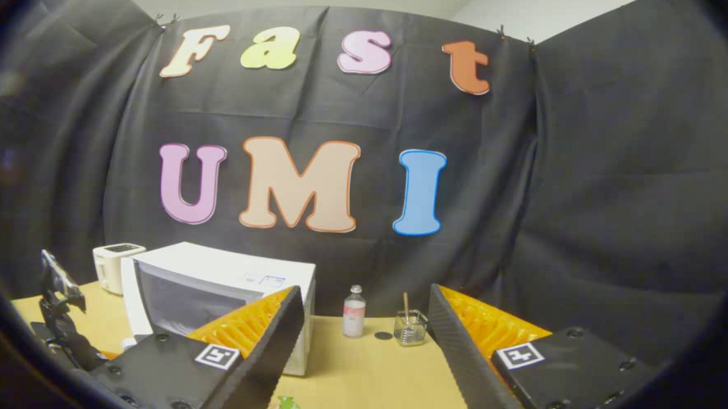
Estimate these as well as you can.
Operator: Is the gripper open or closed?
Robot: The gripper is open, with a wide gap between its two fingers.
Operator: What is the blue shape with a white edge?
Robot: A letter I.
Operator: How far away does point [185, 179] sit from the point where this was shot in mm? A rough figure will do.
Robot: 727 millimetres
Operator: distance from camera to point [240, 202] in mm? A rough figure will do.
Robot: 754 millimetres
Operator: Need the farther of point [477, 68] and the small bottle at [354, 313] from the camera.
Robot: point [477, 68]
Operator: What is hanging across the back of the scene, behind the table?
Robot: It is a large black cloth curtain.
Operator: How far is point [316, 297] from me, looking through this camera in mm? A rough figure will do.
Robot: 796 millimetres
